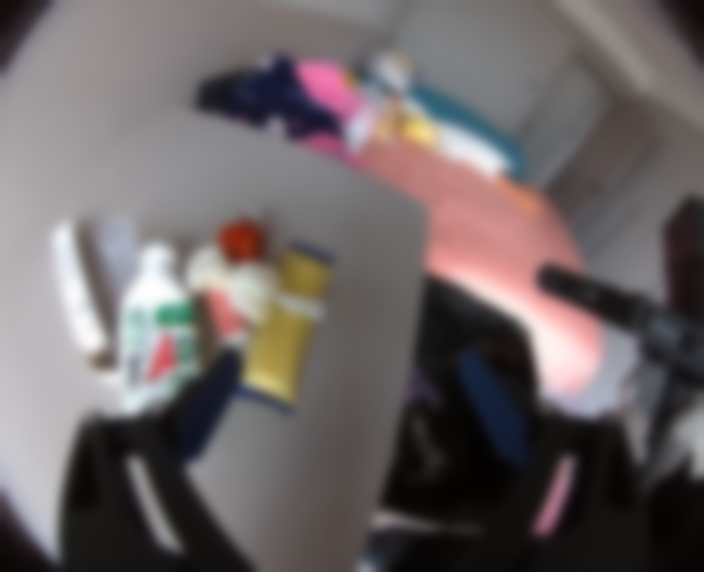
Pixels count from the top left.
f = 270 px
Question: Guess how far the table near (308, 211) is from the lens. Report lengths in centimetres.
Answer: 30.3

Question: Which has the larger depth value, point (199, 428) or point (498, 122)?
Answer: point (498, 122)

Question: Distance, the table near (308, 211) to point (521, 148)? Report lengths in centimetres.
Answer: 217.8

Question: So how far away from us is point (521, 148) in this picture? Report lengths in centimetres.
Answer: 167.1

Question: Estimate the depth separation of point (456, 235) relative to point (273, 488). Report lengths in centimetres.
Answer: 77.8

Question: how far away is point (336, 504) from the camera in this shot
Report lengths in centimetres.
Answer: 15.1

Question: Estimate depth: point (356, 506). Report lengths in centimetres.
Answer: 15.4

